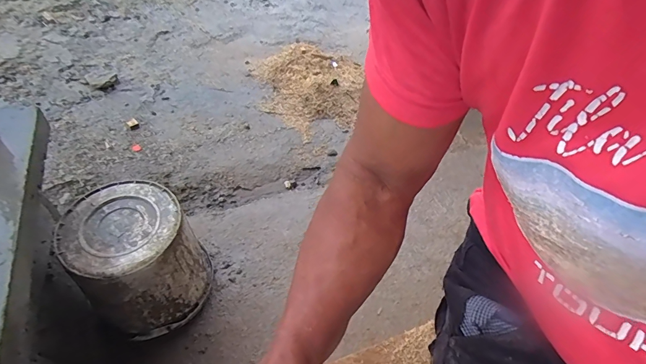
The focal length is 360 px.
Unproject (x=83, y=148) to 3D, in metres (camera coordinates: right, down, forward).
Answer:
(-0.810, -0.112, 1.231)

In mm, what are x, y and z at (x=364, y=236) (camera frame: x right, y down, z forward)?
(37, 48, 319)

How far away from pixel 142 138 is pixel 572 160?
4.664 ft

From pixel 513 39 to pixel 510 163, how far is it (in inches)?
2.72

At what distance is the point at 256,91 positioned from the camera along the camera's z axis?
1744 millimetres

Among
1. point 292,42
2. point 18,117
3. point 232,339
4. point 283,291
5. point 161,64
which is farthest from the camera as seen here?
point 292,42

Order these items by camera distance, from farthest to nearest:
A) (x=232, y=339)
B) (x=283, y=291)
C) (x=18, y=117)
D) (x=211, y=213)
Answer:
(x=211, y=213) > (x=283, y=291) > (x=232, y=339) > (x=18, y=117)

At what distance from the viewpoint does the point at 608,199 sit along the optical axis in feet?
0.556

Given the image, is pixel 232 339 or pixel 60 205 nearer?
pixel 232 339

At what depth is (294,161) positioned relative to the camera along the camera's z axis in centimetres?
144.0

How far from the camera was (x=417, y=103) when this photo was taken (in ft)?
0.821

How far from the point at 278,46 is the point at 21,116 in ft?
4.977

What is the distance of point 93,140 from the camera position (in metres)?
1.267

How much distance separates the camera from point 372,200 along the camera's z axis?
32.5cm

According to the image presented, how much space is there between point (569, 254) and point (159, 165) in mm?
1293

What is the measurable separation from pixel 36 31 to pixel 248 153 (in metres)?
1.124

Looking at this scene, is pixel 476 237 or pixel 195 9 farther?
pixel 195 9

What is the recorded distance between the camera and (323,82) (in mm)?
1745

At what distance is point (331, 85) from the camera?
175.2 cm

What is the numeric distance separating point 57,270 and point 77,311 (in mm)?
102

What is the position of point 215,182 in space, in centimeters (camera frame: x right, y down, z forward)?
(-38.6, 0.1, 130.2)

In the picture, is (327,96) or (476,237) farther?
(327,96)

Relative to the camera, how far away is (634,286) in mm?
189
